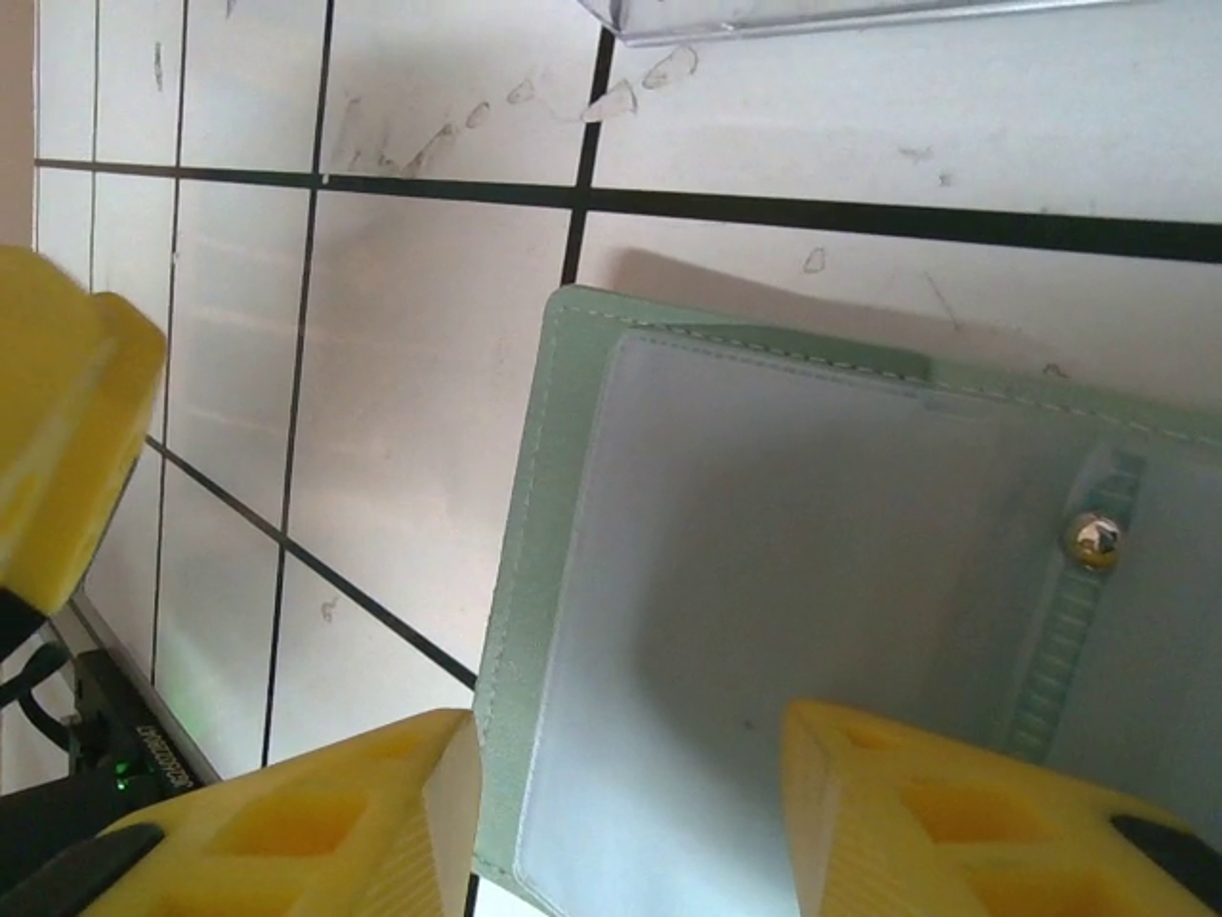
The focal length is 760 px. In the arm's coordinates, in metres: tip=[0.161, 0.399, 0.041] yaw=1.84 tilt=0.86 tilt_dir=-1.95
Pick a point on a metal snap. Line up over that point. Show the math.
Metal snap: pixel (1089, 541)
Going straight down, the gripper lands at: (729, 702)
Gap right in the picture ≈ 0.044 m
Gap up in the picture ≈ 0.025 m
Picture right, in the arm's axes = (cos(yaw), sin(yaw)) = (cos(1.84), sin(1.84)) = (-0.266, 0.964)
Picture up, in the arm's axes = (-sin(yaw), cos(yaw)) = (-0.964, -0.266)
Move = gap right × picture right + gap up × picture up = 0.044 × (-0.266, 0.964) + 0.025 × (-0.964, -0.266) = (-0.036, 0.036) m
New position = tip + move = (0.161, 0.399) + (-0.036, 0.036) = (0.125, 0.435) m
Length of the move = √((-0.036)² + 0.036²) = 0.051 m
Lined up before moving (within 0.02 m)? 0.051 ≥ 0.02, so no
